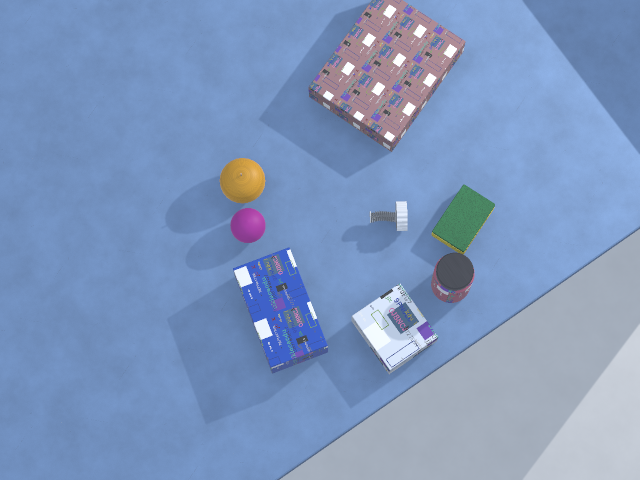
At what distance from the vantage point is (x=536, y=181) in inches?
112.34

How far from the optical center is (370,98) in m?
2.828

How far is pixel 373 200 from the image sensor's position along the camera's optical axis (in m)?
2.848

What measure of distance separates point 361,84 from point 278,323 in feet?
1.361

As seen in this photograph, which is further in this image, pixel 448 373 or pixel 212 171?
pixel 448 373

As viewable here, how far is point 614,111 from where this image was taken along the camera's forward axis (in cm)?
287.9

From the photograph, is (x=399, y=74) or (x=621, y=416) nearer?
(x=399, y=74)

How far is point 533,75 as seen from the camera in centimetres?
289.3

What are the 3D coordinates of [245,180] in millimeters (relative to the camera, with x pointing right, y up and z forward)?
(-118, 95, 2788)

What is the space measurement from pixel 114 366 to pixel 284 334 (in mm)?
283

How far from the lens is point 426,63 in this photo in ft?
9.320

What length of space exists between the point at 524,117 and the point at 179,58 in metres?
0.577

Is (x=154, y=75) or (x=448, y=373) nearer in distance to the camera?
(x=154, y=75)

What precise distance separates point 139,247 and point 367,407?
1.474 feet

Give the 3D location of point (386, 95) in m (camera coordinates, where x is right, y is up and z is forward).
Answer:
(0.107, 0.233, 2.829)

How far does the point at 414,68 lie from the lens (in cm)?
283.9

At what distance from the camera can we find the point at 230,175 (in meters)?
2.792
